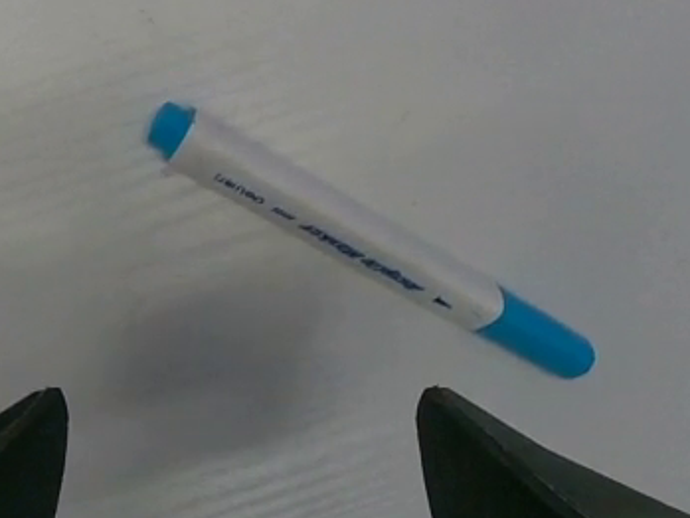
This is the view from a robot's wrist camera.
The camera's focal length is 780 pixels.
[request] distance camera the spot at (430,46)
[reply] ~19.3 centimeters
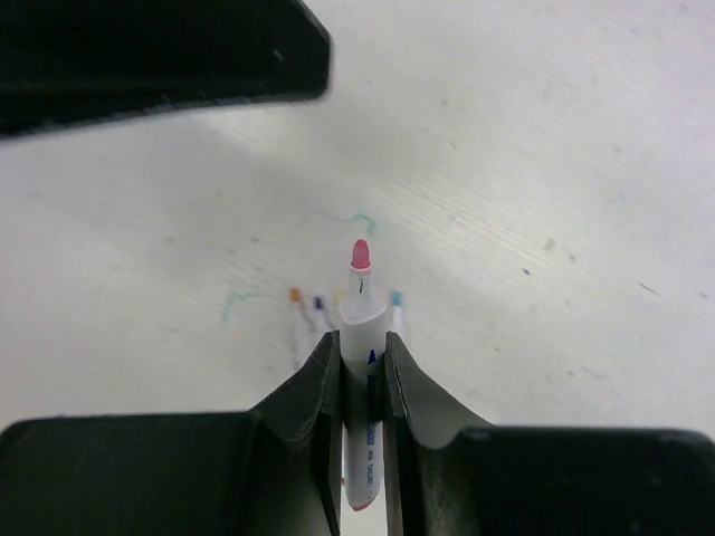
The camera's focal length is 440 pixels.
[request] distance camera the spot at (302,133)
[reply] ~25.2 centimeters
